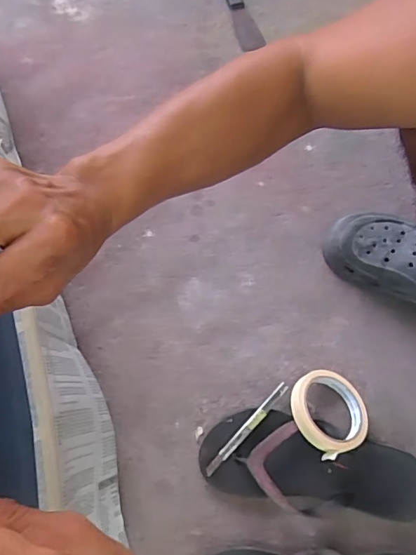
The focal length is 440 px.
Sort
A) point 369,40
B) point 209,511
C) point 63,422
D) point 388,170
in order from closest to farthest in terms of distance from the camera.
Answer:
point 369,40 < point 63,422 < point 209,511 < point 388,170

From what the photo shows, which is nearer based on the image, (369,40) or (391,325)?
(369,40)

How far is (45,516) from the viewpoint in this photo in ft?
0.737

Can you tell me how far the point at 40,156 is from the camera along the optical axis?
2.284 ft

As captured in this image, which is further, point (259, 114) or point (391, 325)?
point (391, 325)

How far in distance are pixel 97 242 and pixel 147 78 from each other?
564 millimetres

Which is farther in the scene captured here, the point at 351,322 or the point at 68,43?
the point at 68,43

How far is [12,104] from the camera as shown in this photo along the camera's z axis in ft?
2.298

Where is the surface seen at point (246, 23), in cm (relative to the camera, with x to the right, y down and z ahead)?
(7.5, -49.1, 81.3)

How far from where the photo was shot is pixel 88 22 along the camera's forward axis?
77.4 centimetres

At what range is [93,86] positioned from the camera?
2.415 feet

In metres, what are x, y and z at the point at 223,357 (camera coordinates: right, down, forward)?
(0.020, 0.109, 0.632)

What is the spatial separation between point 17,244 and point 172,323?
1.373 ft

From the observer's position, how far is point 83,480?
47.1 centimetres

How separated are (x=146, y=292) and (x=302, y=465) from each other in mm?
300

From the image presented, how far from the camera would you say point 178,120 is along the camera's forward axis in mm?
325

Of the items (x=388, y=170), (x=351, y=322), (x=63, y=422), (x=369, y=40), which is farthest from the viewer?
(x=388, y=170)

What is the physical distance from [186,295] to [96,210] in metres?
0.369

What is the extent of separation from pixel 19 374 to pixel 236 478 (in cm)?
31.1

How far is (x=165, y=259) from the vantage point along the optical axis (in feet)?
2.178

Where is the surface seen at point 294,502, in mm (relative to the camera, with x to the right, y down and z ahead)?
(103, 269, 575)

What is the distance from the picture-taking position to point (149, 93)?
0.751m

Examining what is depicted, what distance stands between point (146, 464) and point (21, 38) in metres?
0.742
